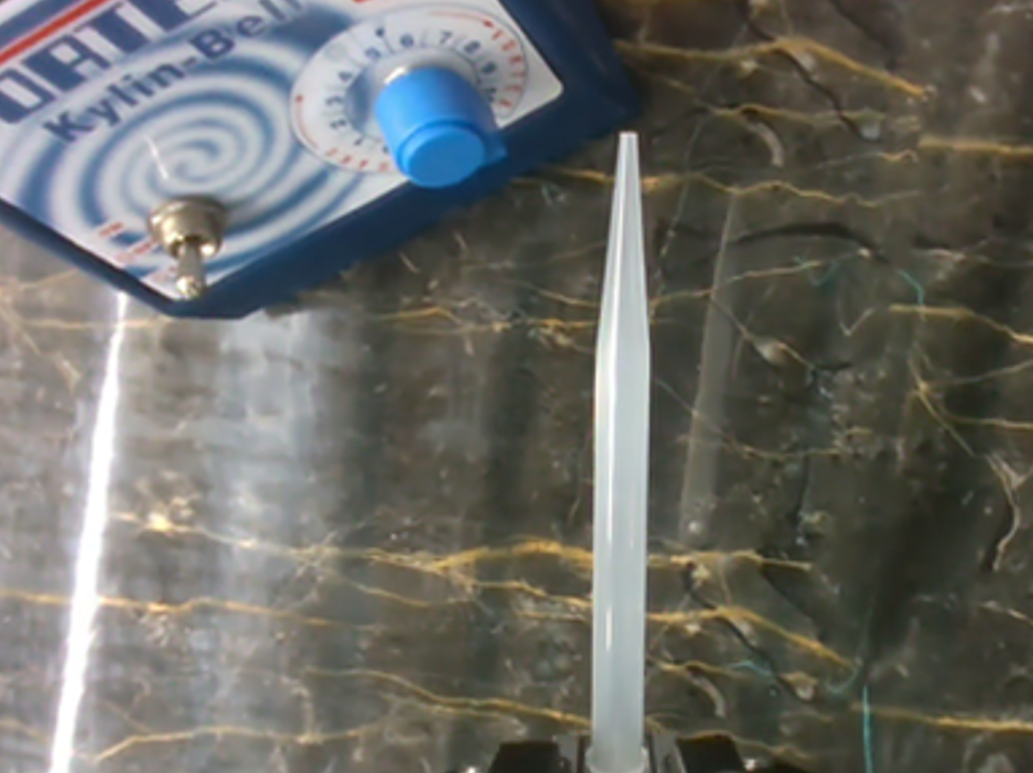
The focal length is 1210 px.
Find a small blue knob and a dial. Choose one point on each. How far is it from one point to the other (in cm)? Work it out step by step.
Small blue knob: at (433, 114), depth ≈ 23.7 cm
Dial: at (446, 36), depth ≈ 23.8 cm
Difference in the image plane ≈ 1.5 cm
Depth difference = 23.8 − 23.7 = 0.1 cm
Distance = √(difference in the image plane² + depth difference²) = √(1.5² + 0.1²) = 1.5 cm
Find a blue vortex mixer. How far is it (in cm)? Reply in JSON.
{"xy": [213, 114], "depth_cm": 23.6}
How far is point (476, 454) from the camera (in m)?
0.33
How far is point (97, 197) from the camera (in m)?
0.25
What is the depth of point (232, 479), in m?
0.34
